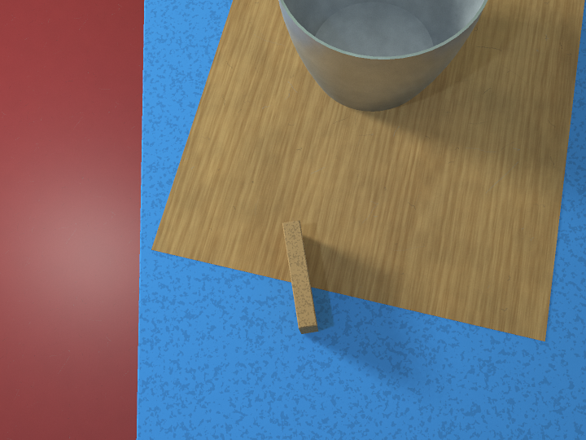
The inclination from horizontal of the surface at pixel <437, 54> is 87 deg.
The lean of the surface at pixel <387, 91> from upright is 11 deg.
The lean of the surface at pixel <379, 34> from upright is 90 deg.
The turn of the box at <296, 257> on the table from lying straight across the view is 81 deg.
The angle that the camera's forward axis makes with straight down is 18 deg.
